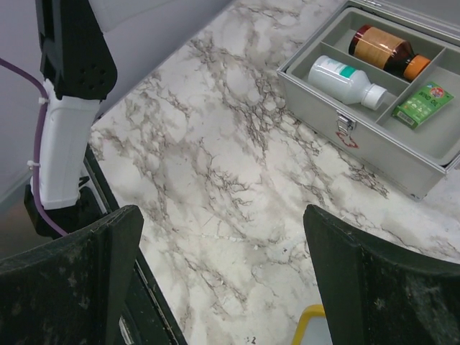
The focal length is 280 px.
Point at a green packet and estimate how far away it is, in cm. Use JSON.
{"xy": [432, 97], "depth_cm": 34.4}
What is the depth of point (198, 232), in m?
0.49
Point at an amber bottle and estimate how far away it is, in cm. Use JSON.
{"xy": [374, 46], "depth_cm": 37.0}
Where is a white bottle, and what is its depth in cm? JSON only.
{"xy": [346, 83], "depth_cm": 36.4}
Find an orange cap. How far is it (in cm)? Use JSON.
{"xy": [419, 62], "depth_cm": 34.7}
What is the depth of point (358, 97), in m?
0.36
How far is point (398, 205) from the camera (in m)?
0.41
